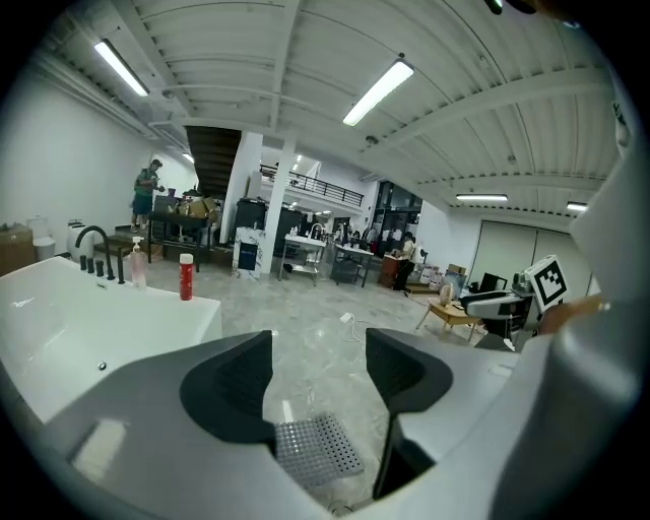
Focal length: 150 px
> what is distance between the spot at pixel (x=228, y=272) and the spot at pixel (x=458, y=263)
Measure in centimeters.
roughly 636.7 centimeters
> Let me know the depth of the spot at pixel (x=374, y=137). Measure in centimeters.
roughly 184.3 centimeters
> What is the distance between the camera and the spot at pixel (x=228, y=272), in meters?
roughly 2.366 meters
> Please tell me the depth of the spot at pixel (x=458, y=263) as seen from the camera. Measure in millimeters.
roughly 4119 millimeters
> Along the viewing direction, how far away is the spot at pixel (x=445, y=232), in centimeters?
roughly 456.8 centimeters
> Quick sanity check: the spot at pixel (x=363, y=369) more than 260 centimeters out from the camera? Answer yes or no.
no
